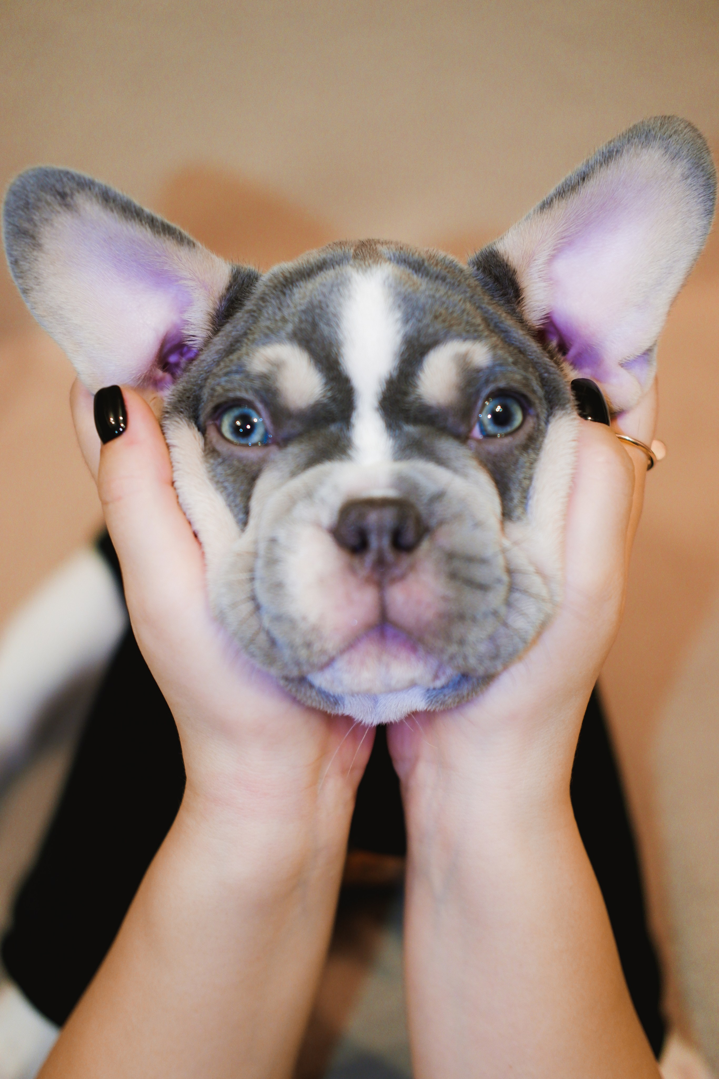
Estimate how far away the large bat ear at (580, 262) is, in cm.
50.0
